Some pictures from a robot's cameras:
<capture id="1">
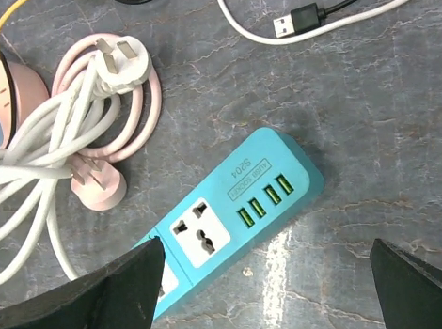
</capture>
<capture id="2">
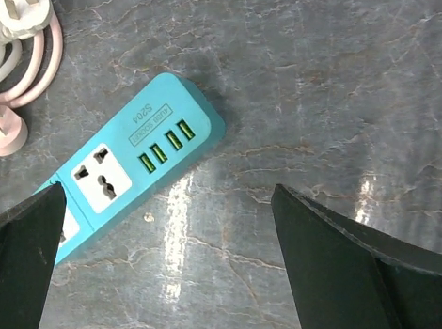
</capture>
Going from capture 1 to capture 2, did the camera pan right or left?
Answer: right
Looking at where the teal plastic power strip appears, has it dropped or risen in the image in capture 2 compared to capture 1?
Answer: risen
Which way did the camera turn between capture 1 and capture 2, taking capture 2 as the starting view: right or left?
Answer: left
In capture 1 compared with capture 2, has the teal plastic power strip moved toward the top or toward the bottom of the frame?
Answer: toward the bottom
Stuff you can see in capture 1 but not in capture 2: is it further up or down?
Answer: up
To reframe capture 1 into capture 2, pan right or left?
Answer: right
